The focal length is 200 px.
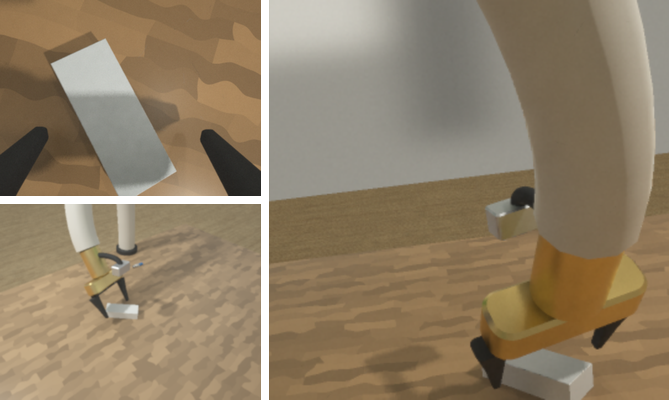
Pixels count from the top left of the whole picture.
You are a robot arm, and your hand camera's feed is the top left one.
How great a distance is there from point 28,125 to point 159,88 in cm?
9.4

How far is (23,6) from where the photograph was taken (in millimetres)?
142

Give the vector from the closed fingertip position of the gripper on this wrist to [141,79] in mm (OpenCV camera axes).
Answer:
(12, -35, 27)

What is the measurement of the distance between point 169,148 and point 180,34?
86mm

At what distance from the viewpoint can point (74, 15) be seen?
0.145m

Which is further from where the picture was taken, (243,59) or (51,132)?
(243,59)

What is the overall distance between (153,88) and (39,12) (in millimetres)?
98

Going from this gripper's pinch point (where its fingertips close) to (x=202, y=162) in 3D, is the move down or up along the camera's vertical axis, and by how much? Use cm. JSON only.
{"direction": "down", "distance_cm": 2.5}

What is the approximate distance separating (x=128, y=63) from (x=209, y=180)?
10.2cm

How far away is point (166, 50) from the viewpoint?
14.9 cm

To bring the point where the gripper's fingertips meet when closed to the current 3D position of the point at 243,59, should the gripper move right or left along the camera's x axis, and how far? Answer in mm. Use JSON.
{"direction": "right", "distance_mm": 92}

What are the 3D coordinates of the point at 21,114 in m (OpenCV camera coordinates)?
(-0.073, 0.011, 0.133)

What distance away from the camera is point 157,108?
0.143 meters

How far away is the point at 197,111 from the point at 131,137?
5.9 centimetres

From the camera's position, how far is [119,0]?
15.0 centimetres

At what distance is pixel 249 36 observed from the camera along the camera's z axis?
15.7 centimetres

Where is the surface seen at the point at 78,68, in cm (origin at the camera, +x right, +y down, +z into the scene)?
(-3.1, -1.7, 11.7)

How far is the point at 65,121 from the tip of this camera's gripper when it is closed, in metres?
0.045

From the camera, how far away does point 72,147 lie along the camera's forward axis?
0.133 meters

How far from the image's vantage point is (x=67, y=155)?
0.434ft

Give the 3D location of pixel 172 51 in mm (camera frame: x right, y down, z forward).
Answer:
(32, -35, 149)

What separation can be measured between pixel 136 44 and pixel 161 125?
6.2 centimetres

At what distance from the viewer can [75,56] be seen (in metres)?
0.118
